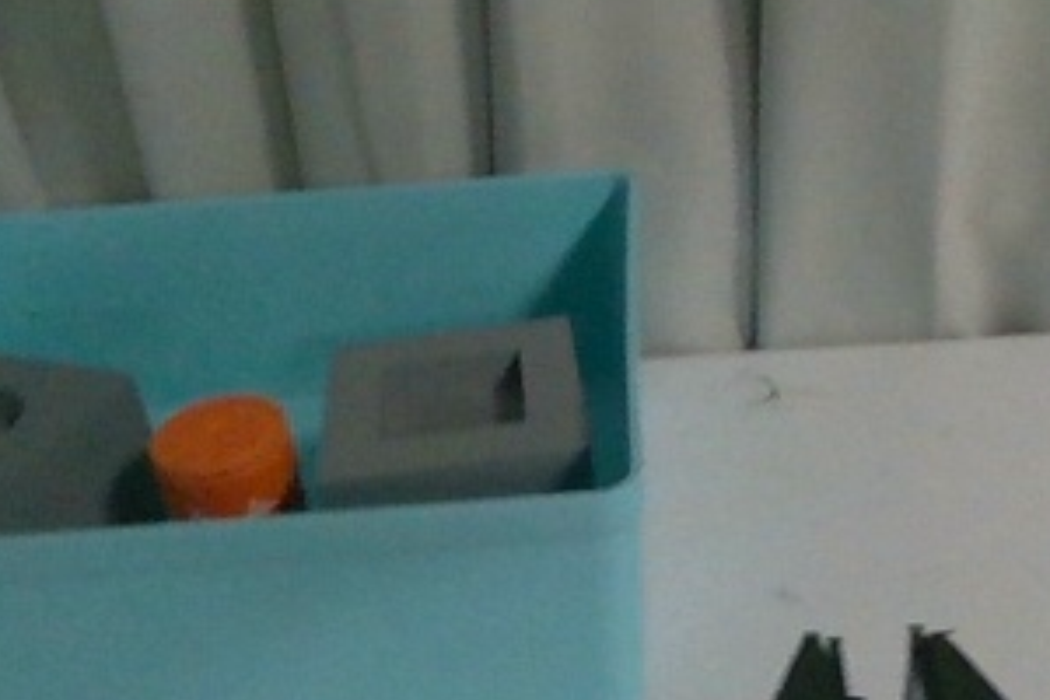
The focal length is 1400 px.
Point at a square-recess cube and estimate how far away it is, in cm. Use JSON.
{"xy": [460, 414], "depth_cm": 49.6}
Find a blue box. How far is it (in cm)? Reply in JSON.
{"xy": [474, 617], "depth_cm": 42.5}
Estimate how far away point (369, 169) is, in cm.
60.2
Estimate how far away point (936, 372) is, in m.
0.643
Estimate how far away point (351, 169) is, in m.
0.602
